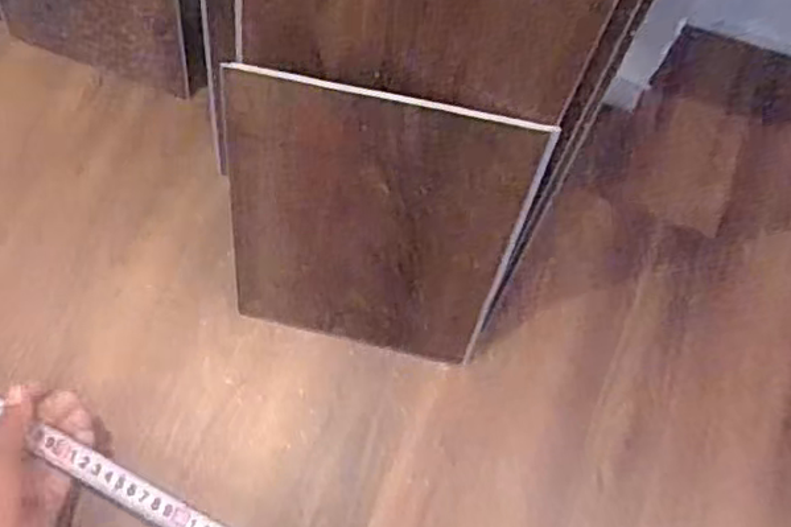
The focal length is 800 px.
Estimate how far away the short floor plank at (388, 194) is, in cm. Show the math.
Endpoints: (221, 80), (549, 152)
True span ≈ 22.8 cm
Span in the image = sqrt((549 - 221)^2 + (152 - 80)^2) = 336 px
Depth = focal length * true span / span in the image = 800 * 22.8 / 336 = 54.3 cm
